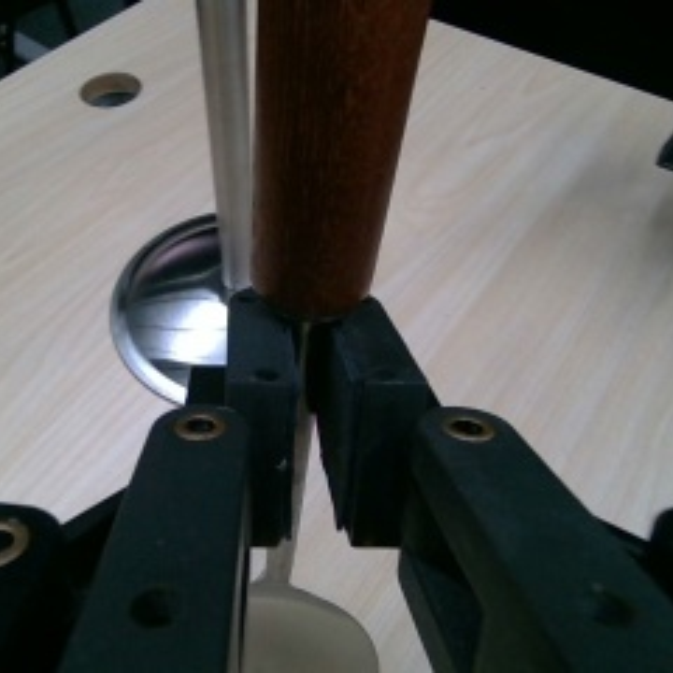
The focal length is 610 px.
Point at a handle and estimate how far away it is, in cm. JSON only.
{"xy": [335, 138], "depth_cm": 7.5}
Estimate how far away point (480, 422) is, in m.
0.08
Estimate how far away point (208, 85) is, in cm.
24.0
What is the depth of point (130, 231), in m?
0.39
